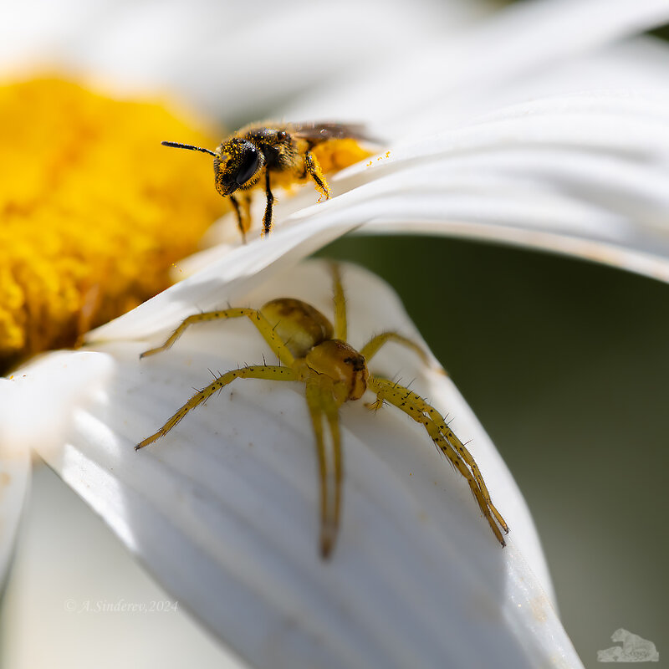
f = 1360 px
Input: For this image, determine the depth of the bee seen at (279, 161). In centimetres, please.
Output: 5.4cm
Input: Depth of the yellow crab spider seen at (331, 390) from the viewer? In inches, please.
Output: 1.8in
